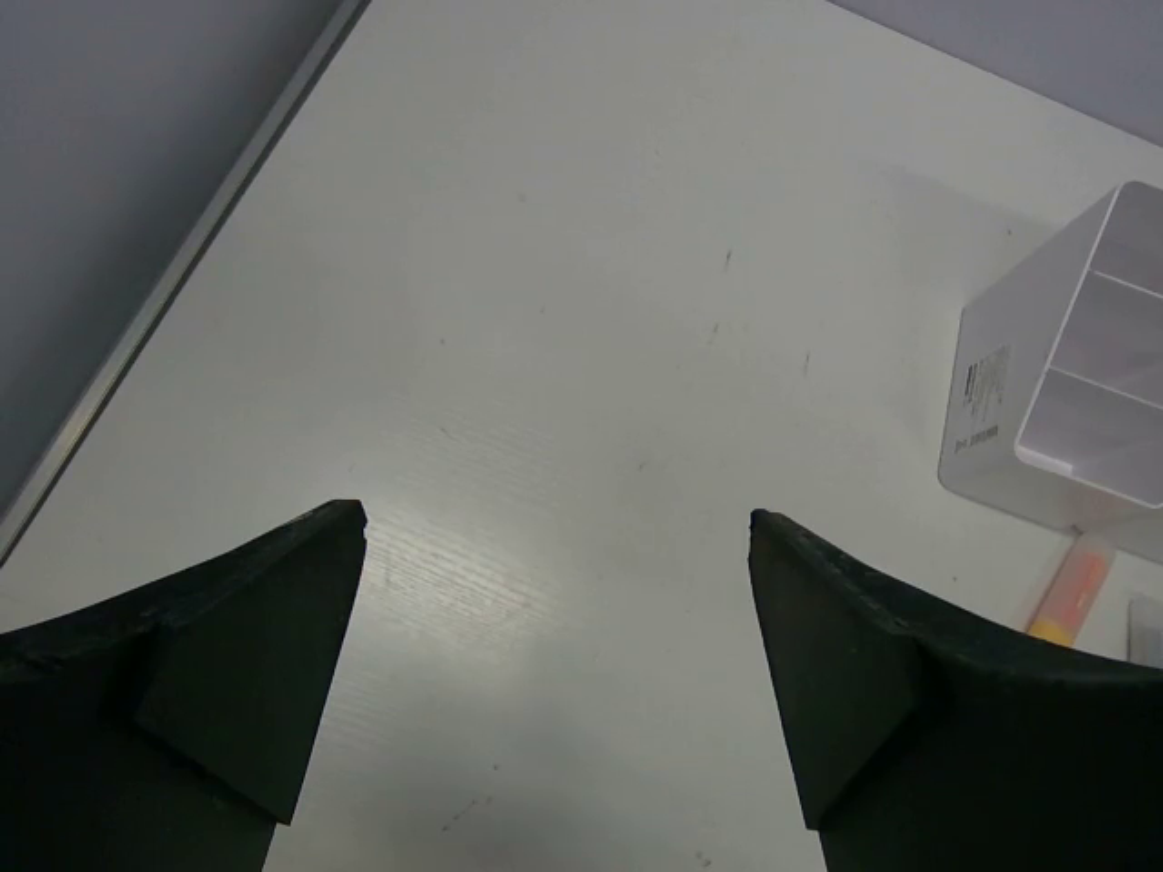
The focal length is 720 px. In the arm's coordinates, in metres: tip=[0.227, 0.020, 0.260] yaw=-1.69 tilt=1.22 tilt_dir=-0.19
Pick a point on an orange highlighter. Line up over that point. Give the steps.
Orange highlighter: pixel (1083, 571)
Going straight down, the gripper lands at: (490, 621)
Gap right in the picture ≈ 0.359 m
Gap up in the picture ≈ 0.034 m
Picture right, in the arm's axes = (cos(yaw), sin(yaw)) = (cos(-1.69), sin(-1.69)) = (-0.119, -0.993)
Picture up, in the arm's axes = (-sin(yaw), cos(yaw)) = (0.993, -0.119)
Move = gap right × picture right + gap up × picture up = 0.359 × (-0.119, -0.993) + 0.034 × (0.993, -0.119) = (-0.009, -0.361) m
Target = tip + move = (0.227, 0.020) + (-0.009, -0.361) = (0.218, -0.341) m
Length of the move = √((-0.009)² + (-0.361)²) = 0.361 m
Lined up to begin with (within 0.02 m)? 0.361 ≥ 0.02, so no
